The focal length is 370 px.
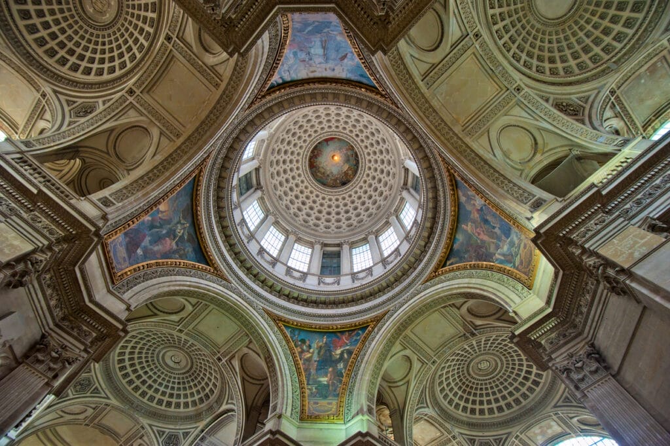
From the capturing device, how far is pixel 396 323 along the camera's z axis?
1565 centimetres

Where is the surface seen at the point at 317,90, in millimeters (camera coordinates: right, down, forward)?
(-639, -4892, 13781)

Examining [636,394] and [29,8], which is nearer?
[636,394]

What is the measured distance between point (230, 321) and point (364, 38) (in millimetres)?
11956

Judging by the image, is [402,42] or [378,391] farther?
[378,391]

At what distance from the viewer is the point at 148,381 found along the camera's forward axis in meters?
15.9

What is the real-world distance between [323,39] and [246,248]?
955cm

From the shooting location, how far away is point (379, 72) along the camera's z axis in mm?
11469

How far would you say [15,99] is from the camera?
1092 cm

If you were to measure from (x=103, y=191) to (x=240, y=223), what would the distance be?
29.3 ft

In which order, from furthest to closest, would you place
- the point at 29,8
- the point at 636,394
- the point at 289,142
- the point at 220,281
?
the point at 289,142 > the point at 220,281 > the point at 29,8 > the point at 636,394

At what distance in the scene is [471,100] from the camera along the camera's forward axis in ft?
38.5

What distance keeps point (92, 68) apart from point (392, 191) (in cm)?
1698

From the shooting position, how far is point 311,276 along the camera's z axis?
20344 mm

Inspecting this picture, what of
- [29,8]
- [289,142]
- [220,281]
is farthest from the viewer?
[289,142]

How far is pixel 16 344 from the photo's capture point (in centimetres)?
747

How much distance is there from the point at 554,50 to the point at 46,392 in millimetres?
15849

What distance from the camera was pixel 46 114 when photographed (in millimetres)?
11273

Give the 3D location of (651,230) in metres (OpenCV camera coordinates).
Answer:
(5.73, 0.13, 6.78)

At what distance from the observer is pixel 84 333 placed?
354 inches

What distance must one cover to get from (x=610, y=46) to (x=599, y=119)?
2088 mm

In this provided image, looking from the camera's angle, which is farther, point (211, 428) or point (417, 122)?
point (211, 428)

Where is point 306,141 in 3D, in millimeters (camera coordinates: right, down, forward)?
(-1904, -5427, 25031)
